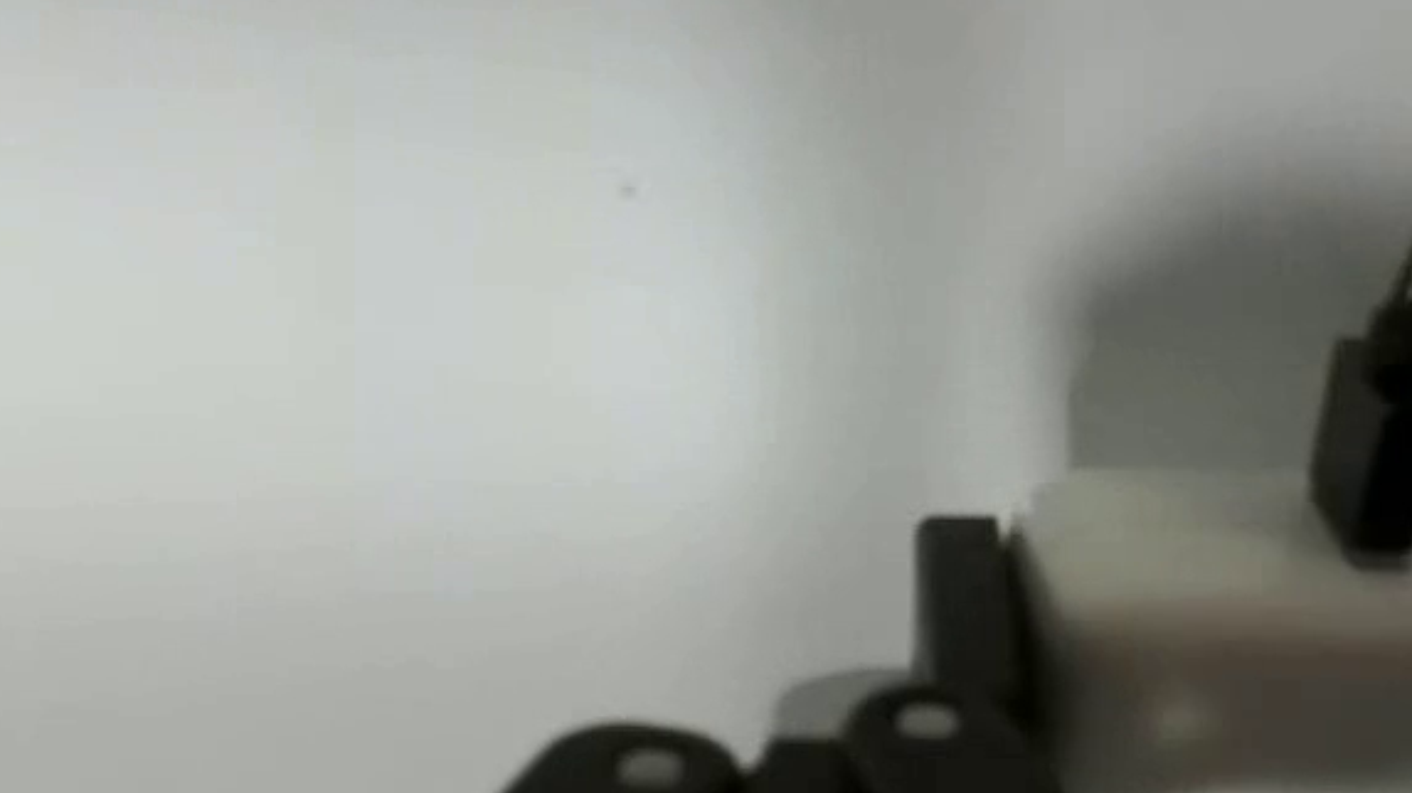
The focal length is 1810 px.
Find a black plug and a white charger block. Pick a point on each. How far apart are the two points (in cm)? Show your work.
Black plug: at (1378, 407), depth ≈ 14.9 cm
White charger block: at (1292, 690), depth ≈ 14.3 cm
Gap in the image plane ≈ 2.4 cm
Depth gap = 14.9 − 14.3 = 0.6 cm
Straight-line distance = √(gap in the image plane² + depth gap²) = √(2.4² + 0.6²) = 2.5 cm
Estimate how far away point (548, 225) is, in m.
0.18
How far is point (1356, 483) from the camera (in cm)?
15.1
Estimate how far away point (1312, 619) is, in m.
0.14
